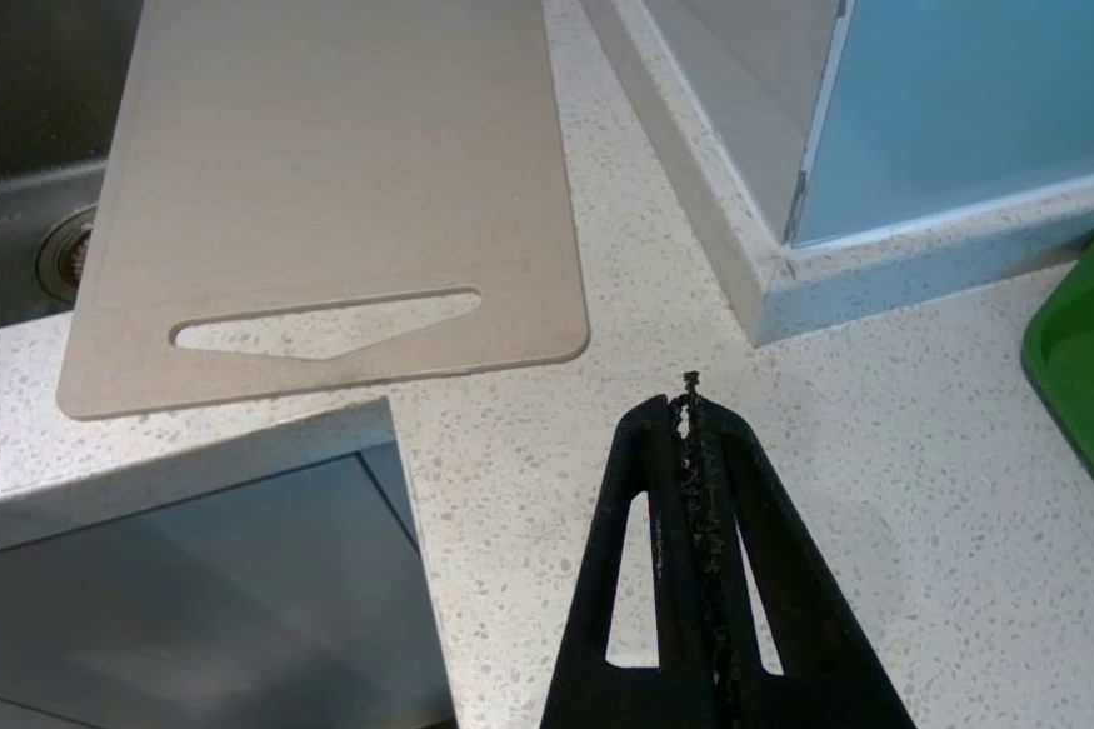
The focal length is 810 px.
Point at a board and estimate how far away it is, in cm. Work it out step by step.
Pixel: (328, 186)
Edge pixels: (98, 213), (563, 156)
Apparent size = √((563 − 98)² + (213 − 156)²) = 468 px
Physical size ≈ 23.7 cm
Distance from the camera = focal length × physical size / apparent size = 810 × 23.7 / 468 = 41.0 cm
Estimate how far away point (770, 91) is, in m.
0.315
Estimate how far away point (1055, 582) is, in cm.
30.3
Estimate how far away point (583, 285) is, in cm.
37.2
